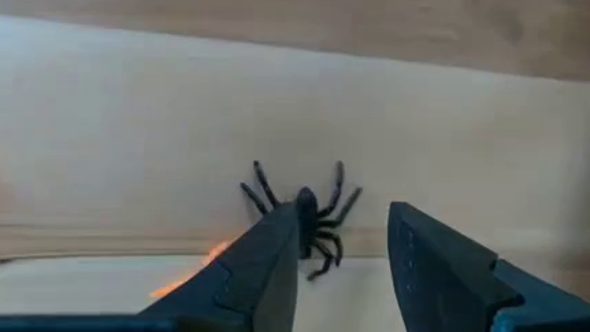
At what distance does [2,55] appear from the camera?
8.6 cm

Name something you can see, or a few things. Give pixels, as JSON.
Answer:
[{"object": "black spider", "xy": [304, 220]}]

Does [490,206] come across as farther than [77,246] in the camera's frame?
Yes

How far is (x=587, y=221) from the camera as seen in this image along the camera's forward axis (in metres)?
0.131

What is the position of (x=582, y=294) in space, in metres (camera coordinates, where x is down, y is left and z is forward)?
(0.040, -0.091, 0.140)

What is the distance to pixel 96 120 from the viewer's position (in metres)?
0.094

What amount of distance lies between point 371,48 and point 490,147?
43 mm

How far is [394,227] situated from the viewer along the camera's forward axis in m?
0.098

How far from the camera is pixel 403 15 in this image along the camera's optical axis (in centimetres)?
10.0

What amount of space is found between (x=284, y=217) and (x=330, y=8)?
0.046 meters

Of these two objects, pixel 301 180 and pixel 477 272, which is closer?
pixel 477 272

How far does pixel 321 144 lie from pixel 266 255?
3.7cm

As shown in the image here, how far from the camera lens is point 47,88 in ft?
0.295

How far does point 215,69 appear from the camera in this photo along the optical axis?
0.313 feet

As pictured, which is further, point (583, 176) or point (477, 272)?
point (583, 176)

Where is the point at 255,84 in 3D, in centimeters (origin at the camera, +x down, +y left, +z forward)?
(-1.8, 0.9, 9.8)

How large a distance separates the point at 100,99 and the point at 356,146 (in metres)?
0.058

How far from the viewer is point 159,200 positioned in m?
0.102
